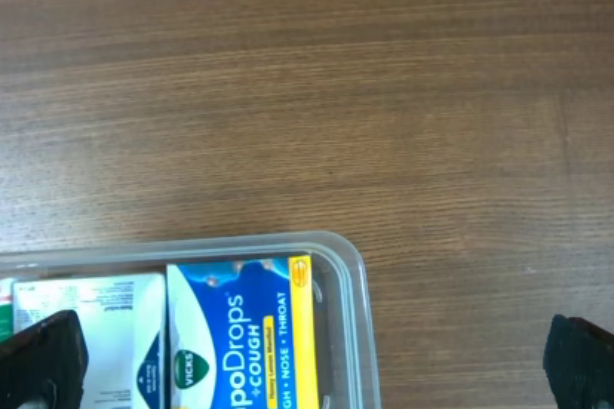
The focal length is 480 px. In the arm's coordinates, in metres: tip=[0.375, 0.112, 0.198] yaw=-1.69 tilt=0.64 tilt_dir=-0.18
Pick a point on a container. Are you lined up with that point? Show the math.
Container: pixel (347, 362)
Going straight down, the gripper lands at: (315, 290)
Gap right in the picture ≈ 0.020 m
Gap up in the picture ≈ -0.045 m
Picture right, in the arm's axes = (cos(yaw), sin(yaw)) = (cos(-1.69), sin(-1.69)) = (-0.119, -0.993)
Picture up, in the arm's axes = (-sin(yaw), cos(yaw)) = (0.993, -0.119)
Move = gap right × picture right + gap up × picture up = 0.020 × (-0.119, -0.993) + (-0.045) × (0.993, -0.119) = (-0.047, -0.015) m
Goal = tip + move = (0.375, 0.112) + (-0.047, -0.015) = (0.328, 0.097) m
Distance to move = √((-0.047)² + (-0.015)²) = 0.049 m
Lined up (within 0.02 m)? 0.049 ≥ 0.02, so no
